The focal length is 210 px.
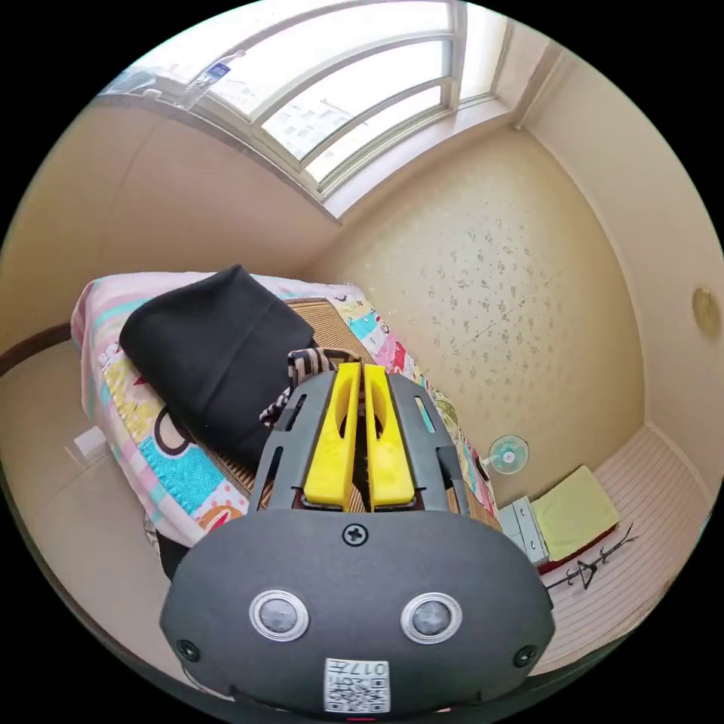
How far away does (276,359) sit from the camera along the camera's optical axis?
501 mm

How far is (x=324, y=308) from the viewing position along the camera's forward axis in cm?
121.9

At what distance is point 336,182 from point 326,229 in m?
0.49

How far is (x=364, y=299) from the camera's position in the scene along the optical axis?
2.14 m

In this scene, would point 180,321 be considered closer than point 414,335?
Yes

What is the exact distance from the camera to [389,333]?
2182 millimetres

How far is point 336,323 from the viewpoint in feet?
4.12

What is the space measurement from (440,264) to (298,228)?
1.42m

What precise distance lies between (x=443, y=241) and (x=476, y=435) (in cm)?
226.7

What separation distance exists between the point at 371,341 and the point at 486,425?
6.047ft

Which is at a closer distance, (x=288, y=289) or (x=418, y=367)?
(x=288, y=289)

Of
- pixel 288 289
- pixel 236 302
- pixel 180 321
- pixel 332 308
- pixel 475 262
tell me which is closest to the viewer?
pixel 180 321

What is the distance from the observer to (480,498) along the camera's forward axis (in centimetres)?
158.0

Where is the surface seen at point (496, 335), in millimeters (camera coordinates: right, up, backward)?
(1402, 385, -2028)

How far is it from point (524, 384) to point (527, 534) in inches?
83.45

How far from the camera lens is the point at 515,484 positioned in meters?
2.44

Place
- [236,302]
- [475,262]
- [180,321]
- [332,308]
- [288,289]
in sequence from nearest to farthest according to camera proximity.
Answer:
[180,321] → [236,302] → [288,289] → [332,308] → [475,262]

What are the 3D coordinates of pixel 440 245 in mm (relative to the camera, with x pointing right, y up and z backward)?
(766, 1286, -1892)

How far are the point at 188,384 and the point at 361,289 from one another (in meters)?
2.13

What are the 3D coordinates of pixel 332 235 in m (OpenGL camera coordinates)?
(-0.352, 1.406, -1.944)

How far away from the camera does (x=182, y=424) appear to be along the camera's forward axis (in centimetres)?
31.9

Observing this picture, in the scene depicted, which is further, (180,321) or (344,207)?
(344,207)

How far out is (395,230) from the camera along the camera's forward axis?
1.94 metres
